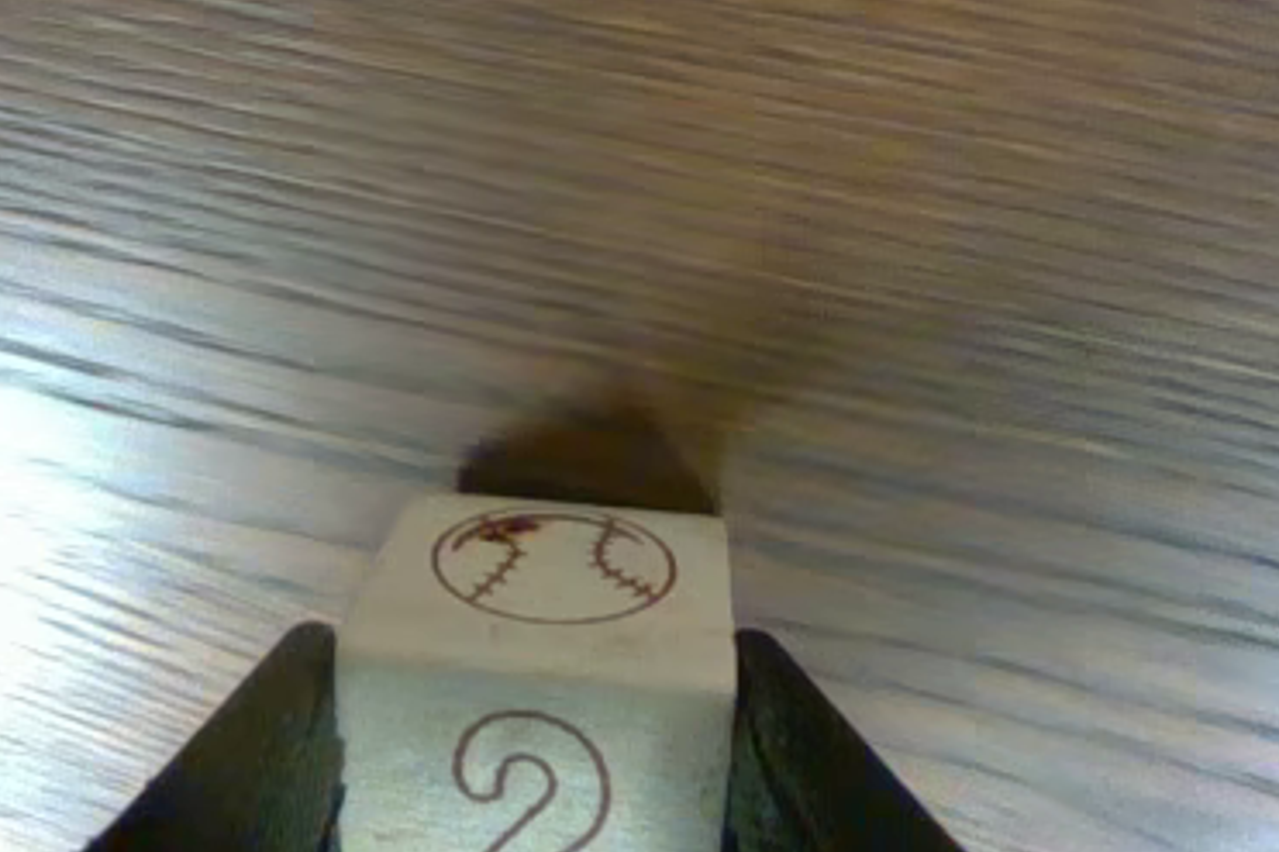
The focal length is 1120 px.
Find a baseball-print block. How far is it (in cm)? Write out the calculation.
Location: (539, 629)
Opposite edges: (339, 698), (732, 698)
Size in the image = 732 - 339 = 393 px
Physical size: about 2.9 cm
Depth = focal length * physical size / size in the image = 1120 * 2.9 / 393 = 8.3 cm
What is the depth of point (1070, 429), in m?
0.10
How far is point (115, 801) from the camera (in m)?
0.14
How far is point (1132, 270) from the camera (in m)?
0.10
